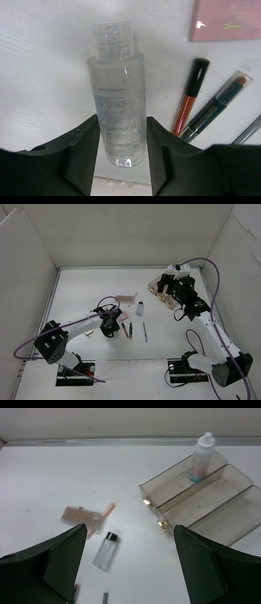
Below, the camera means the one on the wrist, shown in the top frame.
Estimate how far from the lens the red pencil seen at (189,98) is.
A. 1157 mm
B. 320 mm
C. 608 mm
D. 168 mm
D. 168 mm
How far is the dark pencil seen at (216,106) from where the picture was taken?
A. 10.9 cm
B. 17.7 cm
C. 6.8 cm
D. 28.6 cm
B. 17.7 cm
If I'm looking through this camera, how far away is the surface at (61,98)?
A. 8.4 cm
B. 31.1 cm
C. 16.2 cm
C. 16.2 cm
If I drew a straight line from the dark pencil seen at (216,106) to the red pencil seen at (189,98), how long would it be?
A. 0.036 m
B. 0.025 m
A. 0.036 m
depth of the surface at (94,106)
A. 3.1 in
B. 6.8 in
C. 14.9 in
B. 6.8 in
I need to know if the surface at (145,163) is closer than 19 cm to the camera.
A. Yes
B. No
B. No
